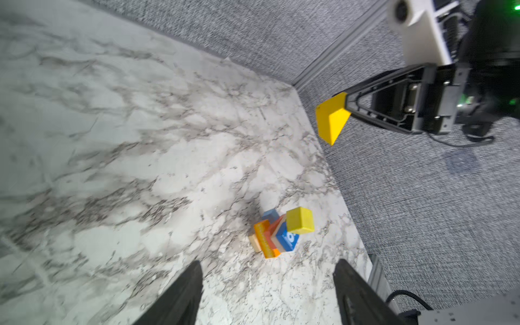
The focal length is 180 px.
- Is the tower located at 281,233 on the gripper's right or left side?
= right
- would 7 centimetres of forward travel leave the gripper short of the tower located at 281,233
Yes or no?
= Yes.
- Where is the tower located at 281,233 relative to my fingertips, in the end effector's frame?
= 2.3 centimetres to the right, 11.5 centimetres down, 13.7 centimetres forward.
